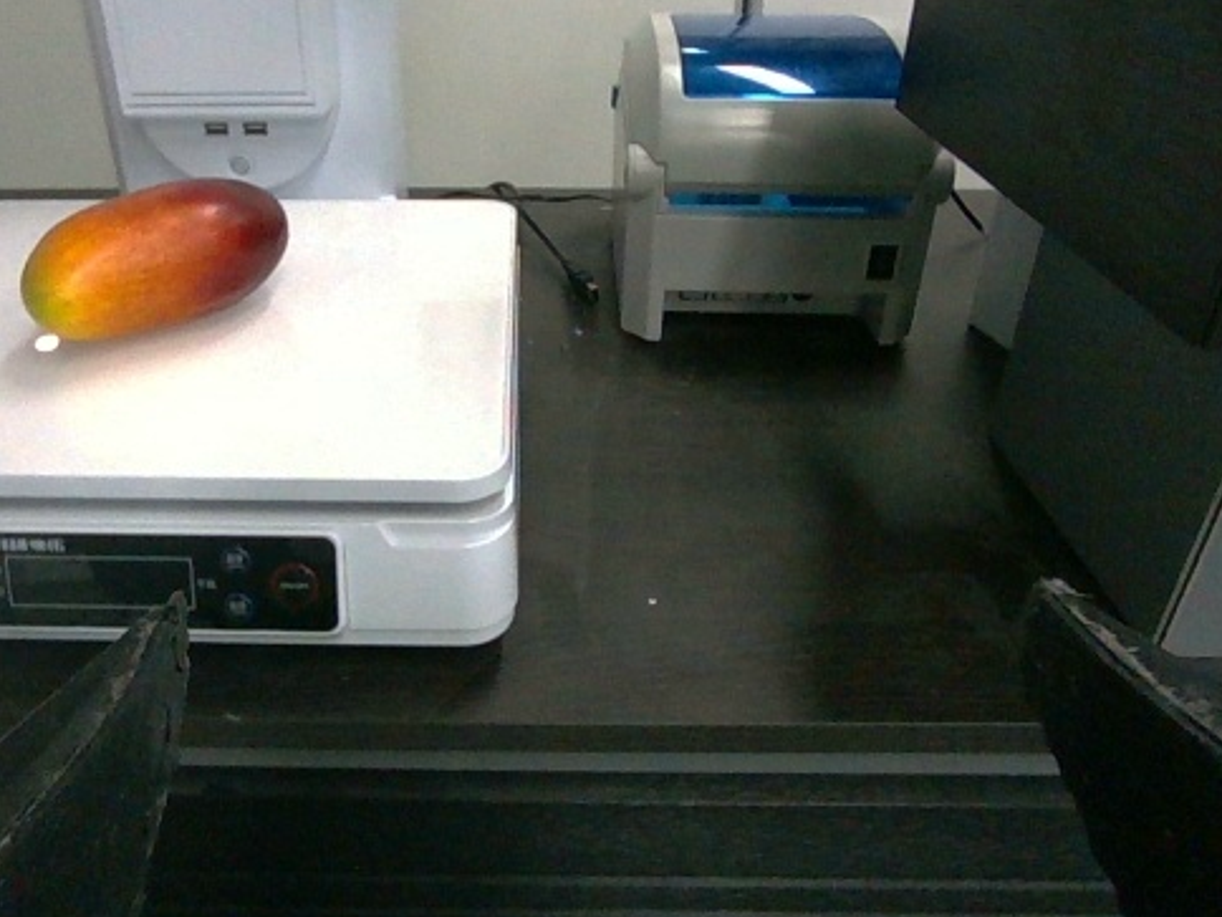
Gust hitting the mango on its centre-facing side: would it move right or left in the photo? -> Left
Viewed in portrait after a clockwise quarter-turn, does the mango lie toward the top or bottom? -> Top
